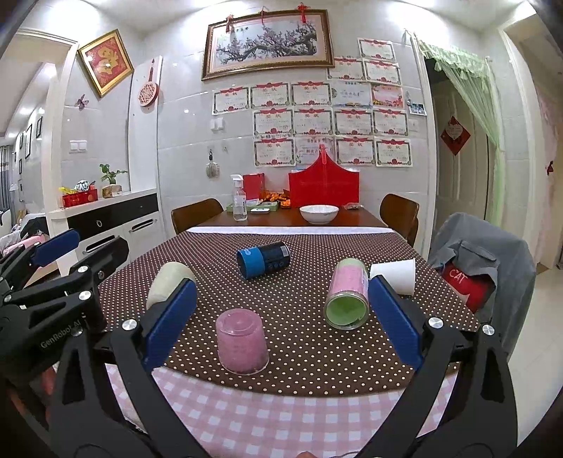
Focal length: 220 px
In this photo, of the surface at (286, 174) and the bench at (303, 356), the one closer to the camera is the bench at (303, 356).
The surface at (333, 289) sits 31.5 cm from the camera.
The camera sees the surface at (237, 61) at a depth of 128.1 cm.
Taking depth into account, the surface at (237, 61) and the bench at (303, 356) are 173.7 cm apart.
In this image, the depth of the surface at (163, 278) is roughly 32.4 cm.
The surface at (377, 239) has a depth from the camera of 66.8 cm.
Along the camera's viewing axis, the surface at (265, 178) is 147.0 cm out.
